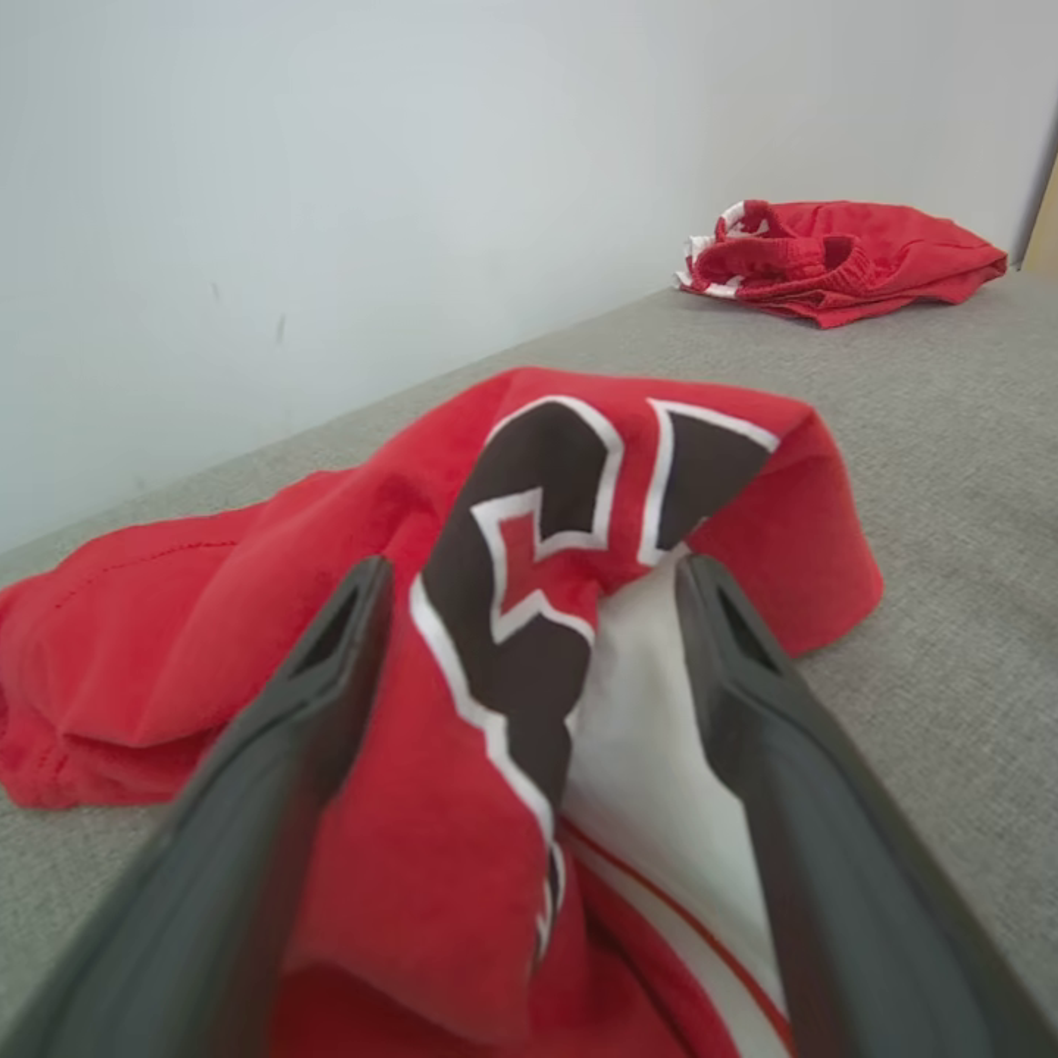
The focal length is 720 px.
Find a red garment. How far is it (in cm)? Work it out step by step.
Pixel: (835, 262)
Opposite edges: (687, 262), (1005, 267)
Size in the image = sqrt((1005 - 687)^2 + (267 - 262)^2) = 318 px
Real size: about 19.4 cm
Distance = focal length * real size / size in the image = 720 * 19.4 / 318 = 43.9 cm
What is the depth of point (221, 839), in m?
0.064
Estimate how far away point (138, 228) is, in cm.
39.7
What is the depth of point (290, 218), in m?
0.448
